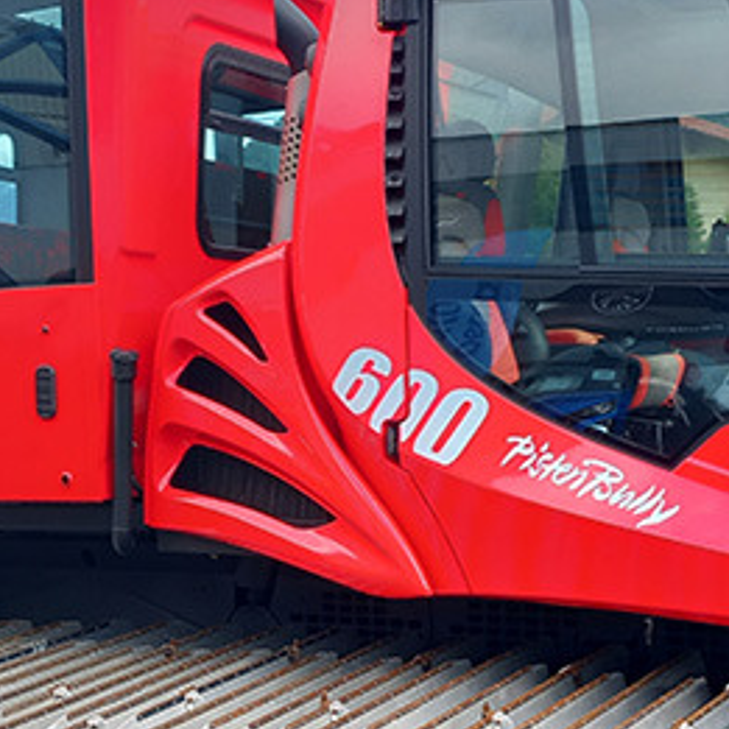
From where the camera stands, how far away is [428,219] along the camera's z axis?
4.19 m

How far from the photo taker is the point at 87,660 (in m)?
4.72

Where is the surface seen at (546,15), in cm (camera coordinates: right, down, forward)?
(44, -84, 410)

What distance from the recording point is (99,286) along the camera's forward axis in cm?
466

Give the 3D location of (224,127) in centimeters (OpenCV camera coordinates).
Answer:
(-43, -72, 508)

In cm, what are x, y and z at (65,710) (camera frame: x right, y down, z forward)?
(-77, 89, 415)

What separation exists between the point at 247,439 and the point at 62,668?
2.96ft

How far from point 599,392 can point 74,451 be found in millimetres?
1589

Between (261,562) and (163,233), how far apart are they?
3.33 ft

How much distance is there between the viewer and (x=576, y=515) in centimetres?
392

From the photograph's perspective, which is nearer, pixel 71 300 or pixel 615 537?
pixel 615 537

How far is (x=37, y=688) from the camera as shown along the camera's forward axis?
442cm

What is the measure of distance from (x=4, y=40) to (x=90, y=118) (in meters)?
0.39

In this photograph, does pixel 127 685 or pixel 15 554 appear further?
pixel 15 554

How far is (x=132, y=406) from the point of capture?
15.3ft

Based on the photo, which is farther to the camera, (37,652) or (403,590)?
(37,652)

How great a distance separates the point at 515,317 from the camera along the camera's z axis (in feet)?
13.3

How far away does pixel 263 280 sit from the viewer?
4401 millimetres

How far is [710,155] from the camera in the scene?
3929 millimetres

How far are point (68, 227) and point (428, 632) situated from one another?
5.10 feet

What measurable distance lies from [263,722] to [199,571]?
1.18m
